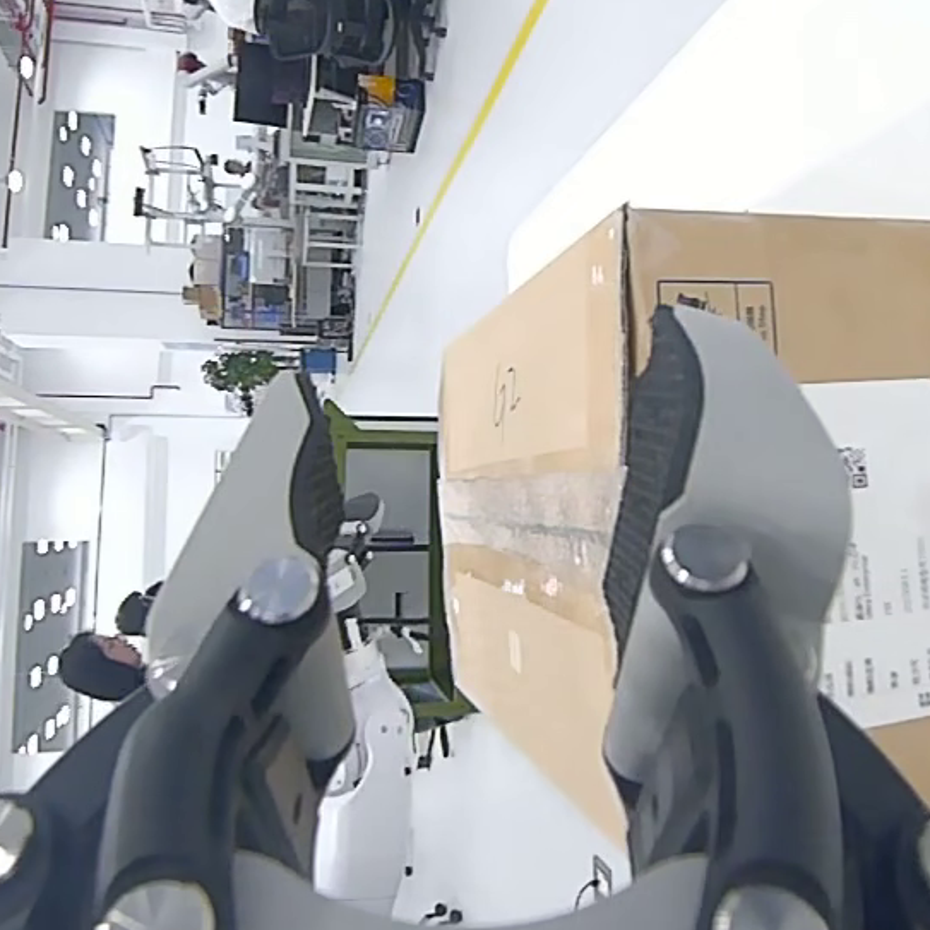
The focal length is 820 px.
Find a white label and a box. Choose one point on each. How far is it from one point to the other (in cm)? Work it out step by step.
White label: pixel (891, 624), depth ≈ 30.6 cm
Box: pixel (876, 310), depth ≈ 31.6 cm
Gap across the image ≈ 12.0 cm
Depth gap = 31.6 − 30.6 = 1.0 cm
Straight-line distance = √(gap across the image² + depth gap²) = √(12.0² + 1.0²) = 12.0 cm
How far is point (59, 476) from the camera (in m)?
6.95
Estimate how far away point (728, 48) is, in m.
0.52
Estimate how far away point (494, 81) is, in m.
3.41
